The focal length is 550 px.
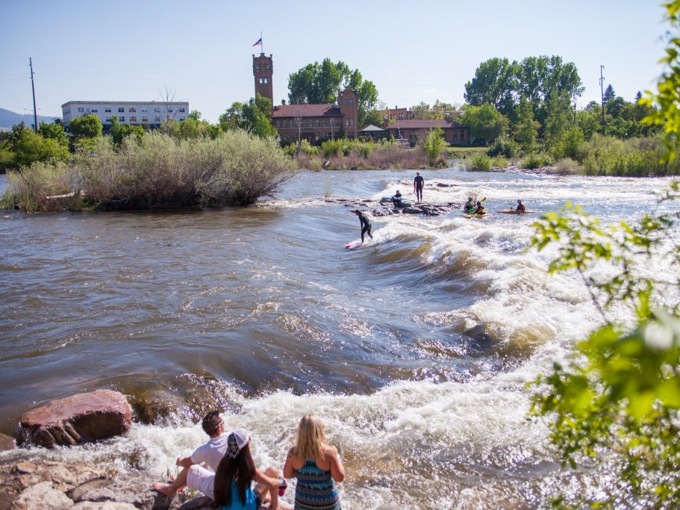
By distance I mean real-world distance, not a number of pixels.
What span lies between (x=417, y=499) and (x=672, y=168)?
46926 millimetres

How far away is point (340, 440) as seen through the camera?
6.94m

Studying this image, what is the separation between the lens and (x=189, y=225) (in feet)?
81.6

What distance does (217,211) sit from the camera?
2964 centimetres

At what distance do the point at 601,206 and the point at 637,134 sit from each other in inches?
2149

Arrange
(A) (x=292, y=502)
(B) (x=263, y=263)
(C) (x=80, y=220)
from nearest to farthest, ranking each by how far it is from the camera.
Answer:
(A) (x=292, y=502)
(B) (x=263, y=263)
(C) (x=80, y=220)

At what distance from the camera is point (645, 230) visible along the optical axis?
2.89m

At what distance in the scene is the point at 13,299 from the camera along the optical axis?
13.3m

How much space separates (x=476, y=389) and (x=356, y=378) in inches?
74.7

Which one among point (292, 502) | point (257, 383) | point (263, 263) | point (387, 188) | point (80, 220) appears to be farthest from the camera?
point (387, 188)

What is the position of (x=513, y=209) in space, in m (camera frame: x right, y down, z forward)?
(8.92, -2.35, 28.39)

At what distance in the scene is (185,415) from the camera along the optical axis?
7644 millimetres

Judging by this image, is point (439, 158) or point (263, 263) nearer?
point (263, 263)

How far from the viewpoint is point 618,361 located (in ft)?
4.18

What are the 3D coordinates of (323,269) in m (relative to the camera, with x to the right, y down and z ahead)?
(-0.51, 0.46, 17.21)

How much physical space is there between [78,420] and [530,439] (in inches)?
220

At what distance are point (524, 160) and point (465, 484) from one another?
66.5 meters

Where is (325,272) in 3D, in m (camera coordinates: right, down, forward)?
(-0.45, 0.54, 16.77)

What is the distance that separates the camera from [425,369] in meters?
9.16

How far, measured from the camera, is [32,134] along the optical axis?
50281mm

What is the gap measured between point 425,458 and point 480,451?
0.67 m

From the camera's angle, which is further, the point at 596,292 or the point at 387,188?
the point at 387,188

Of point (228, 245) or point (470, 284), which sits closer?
point (470, 284)
